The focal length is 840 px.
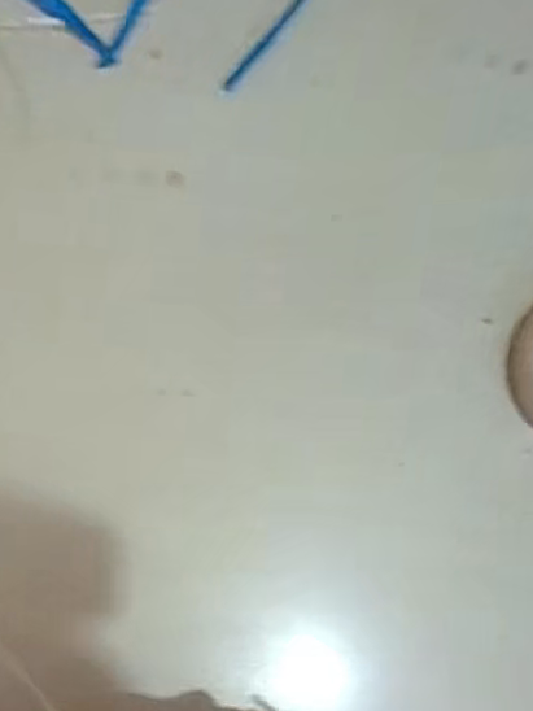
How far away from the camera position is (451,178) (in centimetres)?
55.5

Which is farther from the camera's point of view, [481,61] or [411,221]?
[481,61]

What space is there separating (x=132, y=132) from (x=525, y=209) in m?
0.243

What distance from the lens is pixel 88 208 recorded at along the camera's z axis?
0.529 m

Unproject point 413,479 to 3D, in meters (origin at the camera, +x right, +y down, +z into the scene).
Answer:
(0.087, 0.075, 0.498)

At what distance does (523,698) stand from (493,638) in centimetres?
3.7

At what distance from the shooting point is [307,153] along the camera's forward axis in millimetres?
552

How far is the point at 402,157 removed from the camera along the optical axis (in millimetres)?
555

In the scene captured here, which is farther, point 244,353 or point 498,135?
point 498,135

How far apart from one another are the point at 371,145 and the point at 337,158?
0.022 m

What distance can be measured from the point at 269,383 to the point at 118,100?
194 millimetres

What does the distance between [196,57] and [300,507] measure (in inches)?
11.15

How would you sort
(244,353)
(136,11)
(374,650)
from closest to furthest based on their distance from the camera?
1. (374,650)
2. (244,353)
3. (136,11)

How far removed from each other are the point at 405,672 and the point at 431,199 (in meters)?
0.284

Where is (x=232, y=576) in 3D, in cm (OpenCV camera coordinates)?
(-2.0, 13.3, 48.6)

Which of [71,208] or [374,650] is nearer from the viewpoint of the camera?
[374,650]

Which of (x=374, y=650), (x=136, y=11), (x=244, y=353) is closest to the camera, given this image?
(x=374, y=650)

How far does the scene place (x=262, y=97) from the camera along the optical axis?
1.845 ft

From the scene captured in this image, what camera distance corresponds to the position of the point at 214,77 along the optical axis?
565mm

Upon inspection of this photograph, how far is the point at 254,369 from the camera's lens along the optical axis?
0.517 metres

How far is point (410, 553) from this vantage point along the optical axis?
484 millimetres

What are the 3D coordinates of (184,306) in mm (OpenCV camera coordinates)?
(-50, -25, 523)

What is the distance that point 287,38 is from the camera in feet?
1.897
